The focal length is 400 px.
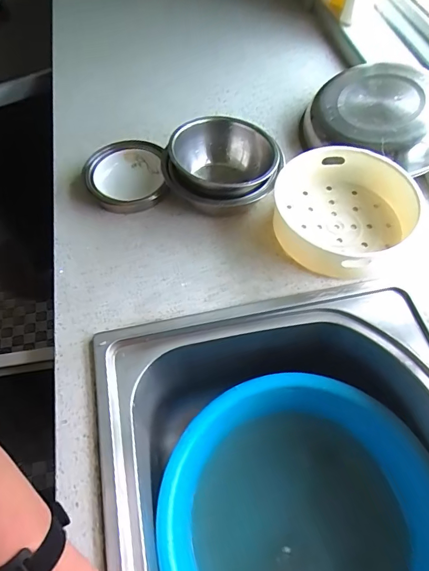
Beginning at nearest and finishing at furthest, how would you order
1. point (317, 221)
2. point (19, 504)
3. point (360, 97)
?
point (19, 504) < point (317, 221) < point (360, 97)

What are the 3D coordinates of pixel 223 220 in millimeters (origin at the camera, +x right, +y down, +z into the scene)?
(13, -96, 595)

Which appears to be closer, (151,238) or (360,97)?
(151,238)

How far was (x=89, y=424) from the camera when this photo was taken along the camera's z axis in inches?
17.66

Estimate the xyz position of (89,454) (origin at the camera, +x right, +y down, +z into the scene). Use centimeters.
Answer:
(-13.4, 18.2, 43.4)

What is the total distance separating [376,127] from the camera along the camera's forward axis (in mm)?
613

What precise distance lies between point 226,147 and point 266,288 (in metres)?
0.24

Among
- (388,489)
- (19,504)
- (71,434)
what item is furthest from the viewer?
(388,489)

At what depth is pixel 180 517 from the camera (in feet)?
1.59

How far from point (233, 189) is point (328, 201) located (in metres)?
0.17

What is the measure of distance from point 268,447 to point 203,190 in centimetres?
37.2

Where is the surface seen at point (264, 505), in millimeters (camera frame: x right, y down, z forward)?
(68, 300, 551)

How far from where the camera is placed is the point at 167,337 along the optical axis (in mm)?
504

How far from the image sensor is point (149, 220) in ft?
1.99

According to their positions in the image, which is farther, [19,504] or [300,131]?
[300,131]

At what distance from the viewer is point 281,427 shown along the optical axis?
22.48 inches

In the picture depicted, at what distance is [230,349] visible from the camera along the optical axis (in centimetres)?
53.7

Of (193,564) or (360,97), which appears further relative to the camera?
(360,97)

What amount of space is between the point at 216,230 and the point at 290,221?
0.11 meters

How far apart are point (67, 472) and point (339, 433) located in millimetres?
345

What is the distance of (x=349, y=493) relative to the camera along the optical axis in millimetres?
524

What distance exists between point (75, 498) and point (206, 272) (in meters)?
0.30

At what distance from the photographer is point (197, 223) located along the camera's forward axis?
0.59 metres
